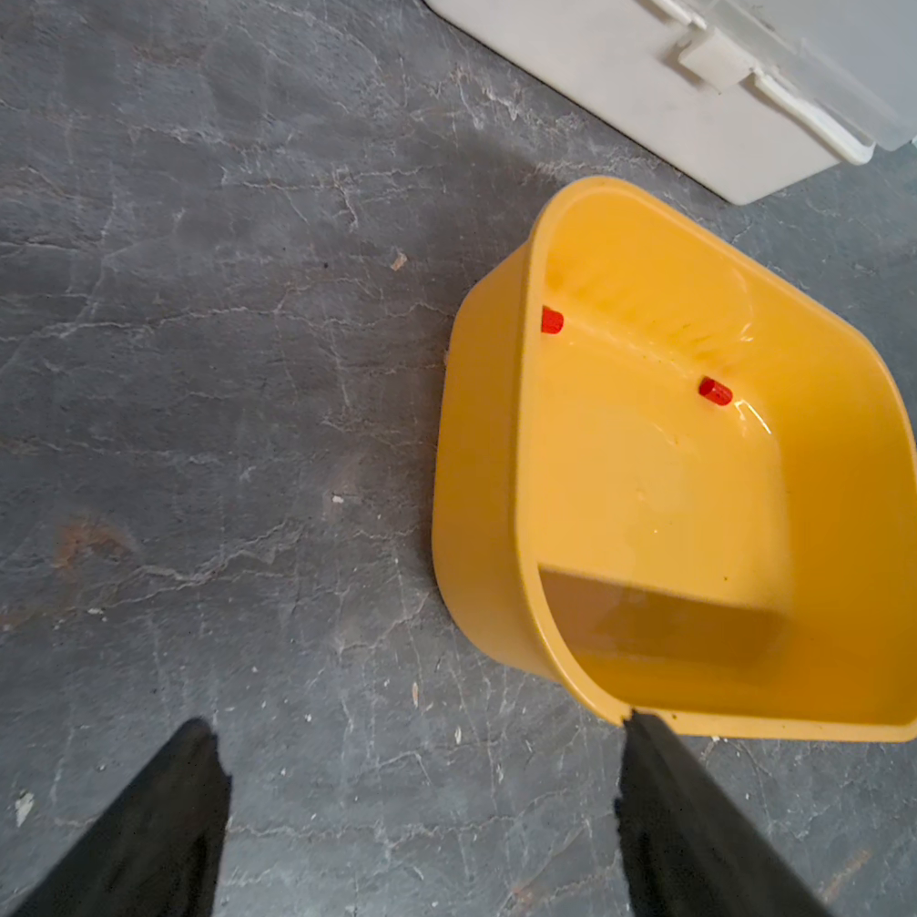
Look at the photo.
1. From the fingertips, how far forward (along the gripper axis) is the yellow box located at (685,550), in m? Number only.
0.164
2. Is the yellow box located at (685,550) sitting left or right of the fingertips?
right
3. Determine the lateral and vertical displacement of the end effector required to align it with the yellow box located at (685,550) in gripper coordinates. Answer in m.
right by 0.128, then down by 0.094
